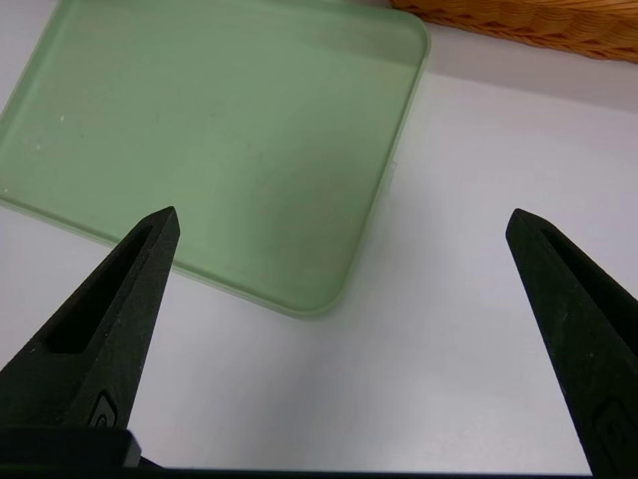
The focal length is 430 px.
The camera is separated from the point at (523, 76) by 346 mm.
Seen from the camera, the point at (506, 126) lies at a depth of 338 mm.
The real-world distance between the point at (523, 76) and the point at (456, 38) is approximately 63 mm.
